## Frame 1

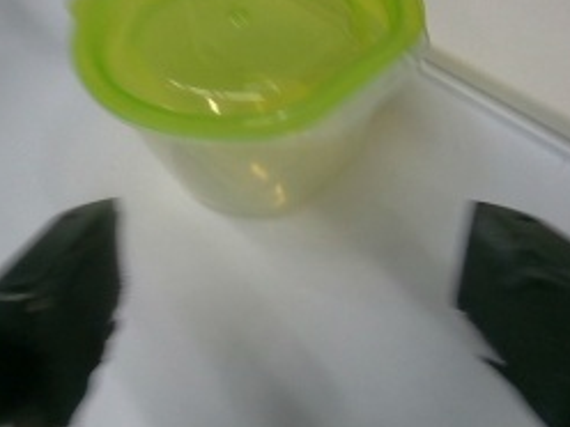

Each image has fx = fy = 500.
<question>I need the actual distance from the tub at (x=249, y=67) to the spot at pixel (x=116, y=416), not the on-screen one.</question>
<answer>~4.5 inches</answer>
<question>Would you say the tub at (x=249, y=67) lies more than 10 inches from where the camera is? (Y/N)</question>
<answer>N</answer>
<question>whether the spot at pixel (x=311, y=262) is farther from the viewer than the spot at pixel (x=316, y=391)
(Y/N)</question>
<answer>Y</answer>
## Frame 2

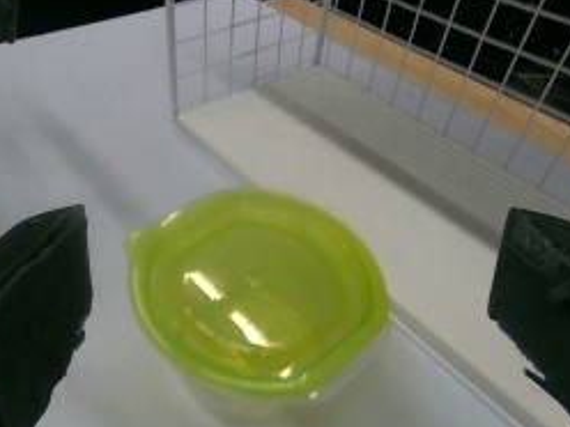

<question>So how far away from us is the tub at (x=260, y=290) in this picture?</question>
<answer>~8.4 inches</answer>
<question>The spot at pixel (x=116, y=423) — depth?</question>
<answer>~8.5 inches</answer>
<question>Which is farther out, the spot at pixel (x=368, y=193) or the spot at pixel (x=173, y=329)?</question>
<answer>The spot at pixel (x=368, y=193)</answer>
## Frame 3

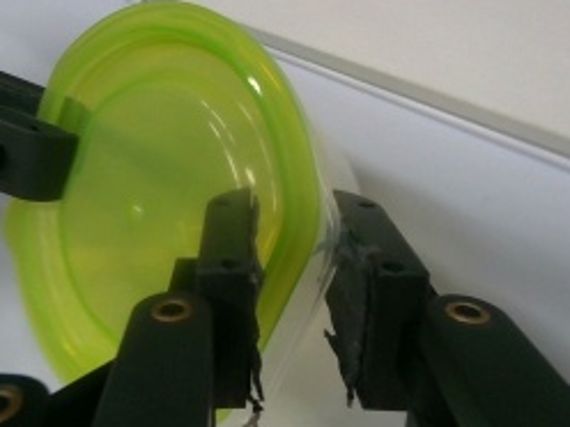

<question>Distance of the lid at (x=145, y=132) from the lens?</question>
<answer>~5.3 inches</answer>
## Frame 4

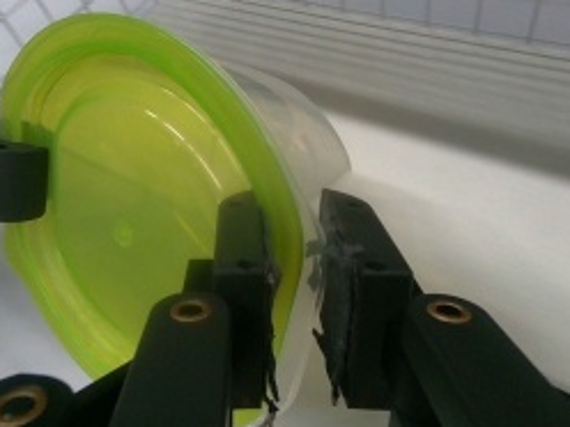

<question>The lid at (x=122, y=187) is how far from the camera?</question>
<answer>~5.4 inches</answer>
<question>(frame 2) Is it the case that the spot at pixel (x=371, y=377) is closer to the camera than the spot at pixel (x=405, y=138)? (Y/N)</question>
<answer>Y</answer>
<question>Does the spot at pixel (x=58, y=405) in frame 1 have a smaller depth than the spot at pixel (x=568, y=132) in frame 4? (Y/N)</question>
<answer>Y</answer>
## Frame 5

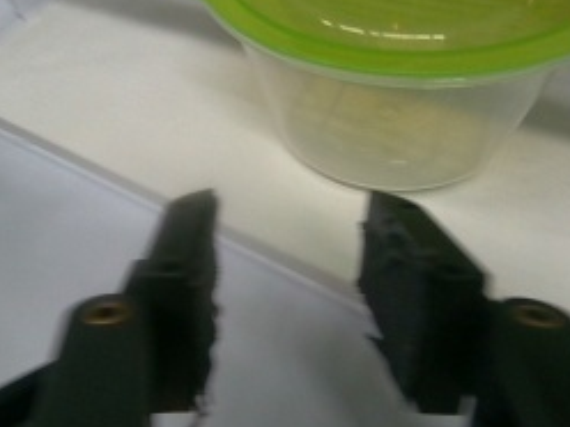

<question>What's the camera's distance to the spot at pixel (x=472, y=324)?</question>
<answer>~3.1 inches</answer>
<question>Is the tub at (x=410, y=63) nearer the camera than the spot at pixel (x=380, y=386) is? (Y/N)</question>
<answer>Y</answer>
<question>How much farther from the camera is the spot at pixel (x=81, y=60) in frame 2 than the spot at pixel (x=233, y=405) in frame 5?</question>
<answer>12.1 inches</answer>
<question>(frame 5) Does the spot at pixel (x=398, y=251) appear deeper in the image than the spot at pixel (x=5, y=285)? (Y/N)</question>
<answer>N</answer>
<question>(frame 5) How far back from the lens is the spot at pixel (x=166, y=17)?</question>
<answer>~8.9 inches</answer>
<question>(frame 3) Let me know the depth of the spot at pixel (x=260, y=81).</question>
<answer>~4.6 inches</answer>
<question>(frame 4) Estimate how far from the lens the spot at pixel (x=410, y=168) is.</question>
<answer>~8.7 inches</answer>
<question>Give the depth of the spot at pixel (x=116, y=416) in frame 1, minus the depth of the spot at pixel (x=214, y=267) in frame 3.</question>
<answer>2.8 inches</answer>
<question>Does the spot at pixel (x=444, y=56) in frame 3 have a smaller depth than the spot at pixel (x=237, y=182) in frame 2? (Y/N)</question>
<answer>Y</answer>
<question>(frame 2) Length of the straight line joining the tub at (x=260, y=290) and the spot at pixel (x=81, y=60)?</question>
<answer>~13.4 inches</answer>
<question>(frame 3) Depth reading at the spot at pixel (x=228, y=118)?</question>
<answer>~4.9 inches</answer>
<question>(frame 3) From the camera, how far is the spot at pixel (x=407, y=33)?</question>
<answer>~8.2 inches</answer>
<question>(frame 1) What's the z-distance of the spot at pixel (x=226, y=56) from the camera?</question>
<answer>~6.1 inches</answer>
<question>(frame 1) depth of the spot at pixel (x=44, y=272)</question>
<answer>~2.6 inches</answer>
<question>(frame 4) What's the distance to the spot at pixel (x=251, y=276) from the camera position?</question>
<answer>~3.0 inches</answer>
